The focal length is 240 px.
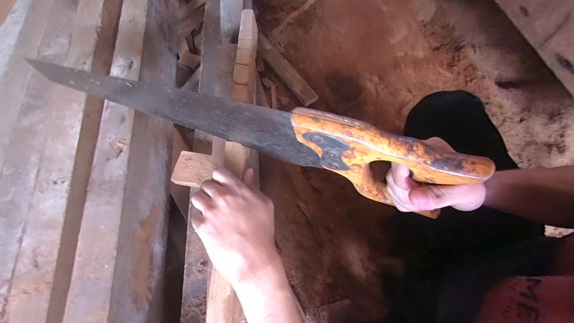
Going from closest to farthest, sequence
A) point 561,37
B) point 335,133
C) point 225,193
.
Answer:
point 335,133 → point 225,193 → point 561,37

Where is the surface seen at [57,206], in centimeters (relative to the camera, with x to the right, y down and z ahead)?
(-31.4, 6.1, 33.1)

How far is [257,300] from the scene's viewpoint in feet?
0.748

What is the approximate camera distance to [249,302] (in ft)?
0.754

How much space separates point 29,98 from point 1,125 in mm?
59

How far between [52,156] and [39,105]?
0.111 m

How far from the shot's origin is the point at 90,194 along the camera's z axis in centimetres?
33.6

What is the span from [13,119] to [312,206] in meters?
0.634

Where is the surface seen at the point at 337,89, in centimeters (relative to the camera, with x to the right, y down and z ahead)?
(18.3, -26.3, 88.0)

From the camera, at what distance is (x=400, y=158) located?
209 mm

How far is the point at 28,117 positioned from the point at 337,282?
2.395 feet

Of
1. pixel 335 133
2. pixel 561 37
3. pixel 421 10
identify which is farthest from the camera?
pixel 421 10

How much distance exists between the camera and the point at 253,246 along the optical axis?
24.4cm

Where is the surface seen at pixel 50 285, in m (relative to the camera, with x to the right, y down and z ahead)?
(-0.287, 0.150, 0.294)

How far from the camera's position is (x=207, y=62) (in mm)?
562

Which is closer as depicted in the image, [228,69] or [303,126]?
[303,126]

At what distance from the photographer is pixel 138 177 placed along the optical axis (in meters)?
0.376

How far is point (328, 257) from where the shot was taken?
67.6 cm

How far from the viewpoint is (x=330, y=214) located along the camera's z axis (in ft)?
2.302

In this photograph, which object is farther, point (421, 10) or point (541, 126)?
point (421, 10)

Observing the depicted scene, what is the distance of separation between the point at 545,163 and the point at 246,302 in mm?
993

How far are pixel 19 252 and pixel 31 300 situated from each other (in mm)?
66

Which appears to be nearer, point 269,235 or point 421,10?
point 269,235
